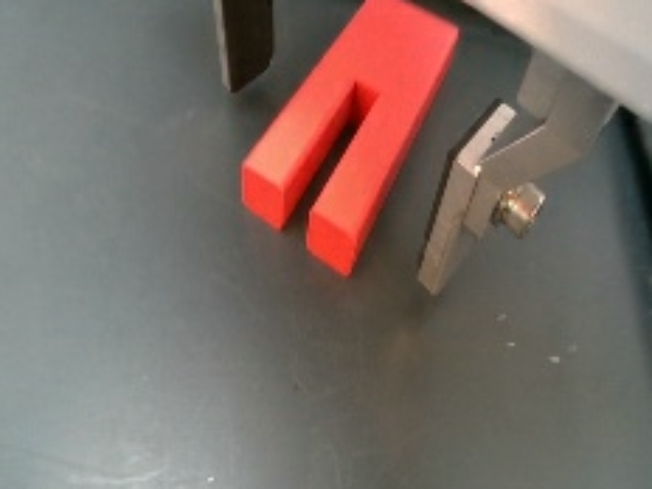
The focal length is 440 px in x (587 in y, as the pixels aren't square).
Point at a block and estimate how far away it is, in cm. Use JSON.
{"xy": [383, 74], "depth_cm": 16.4}
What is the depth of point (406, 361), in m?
0.128
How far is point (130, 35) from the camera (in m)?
0.185
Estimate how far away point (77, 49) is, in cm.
17.9
